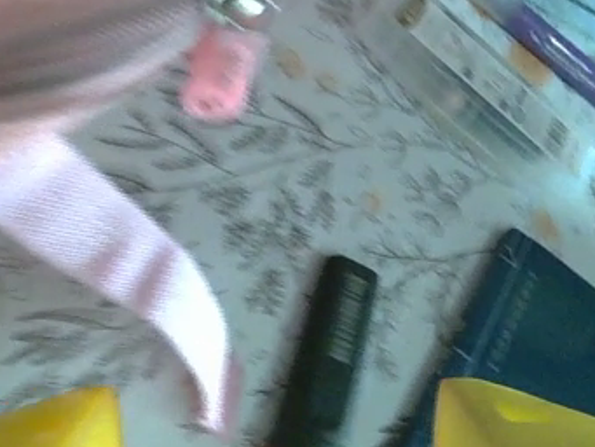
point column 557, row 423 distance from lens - 80 millimeters
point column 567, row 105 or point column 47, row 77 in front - point column 47, row 77
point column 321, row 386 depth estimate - 231 millimeters
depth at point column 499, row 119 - 302 millimeters
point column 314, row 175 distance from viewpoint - 272 millimeters
